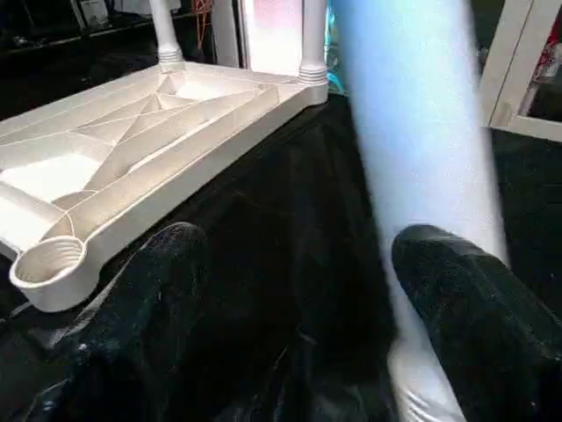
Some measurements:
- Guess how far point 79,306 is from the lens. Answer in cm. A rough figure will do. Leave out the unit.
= 29
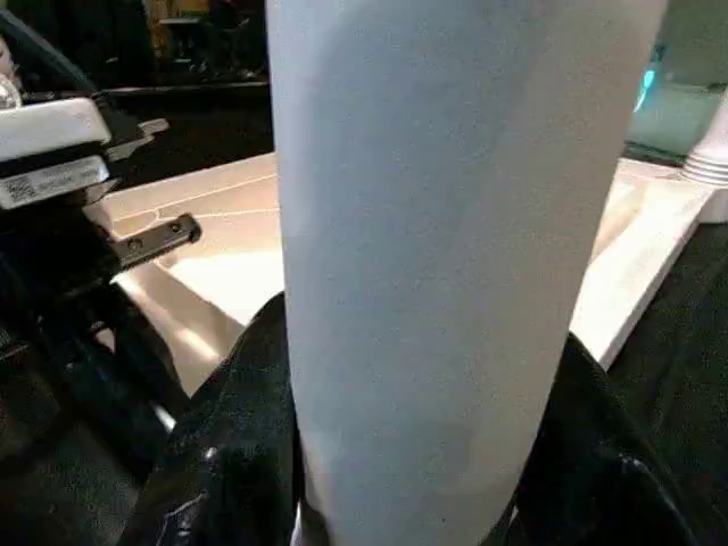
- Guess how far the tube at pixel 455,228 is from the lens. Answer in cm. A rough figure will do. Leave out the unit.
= 5
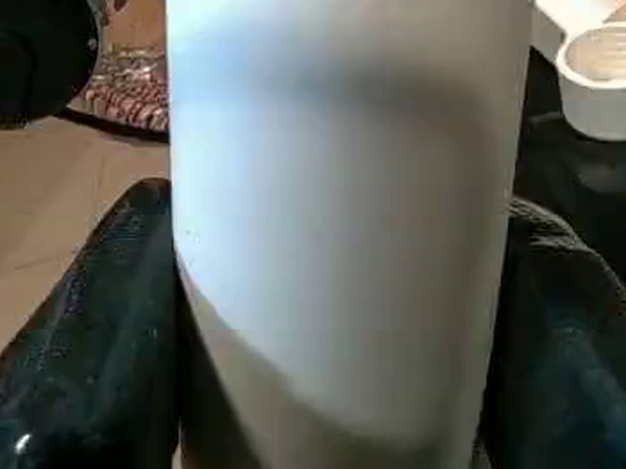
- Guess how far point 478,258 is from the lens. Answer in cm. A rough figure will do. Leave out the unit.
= 8
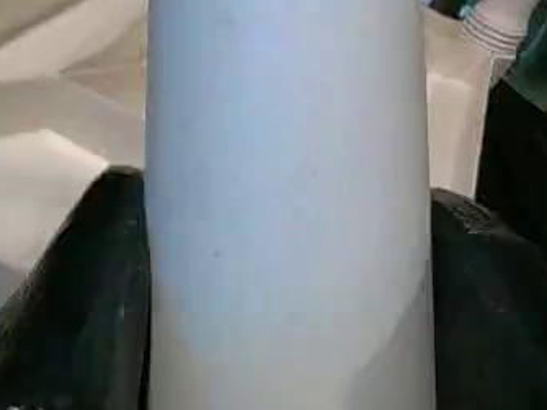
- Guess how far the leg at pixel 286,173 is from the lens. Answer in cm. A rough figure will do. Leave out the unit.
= 9
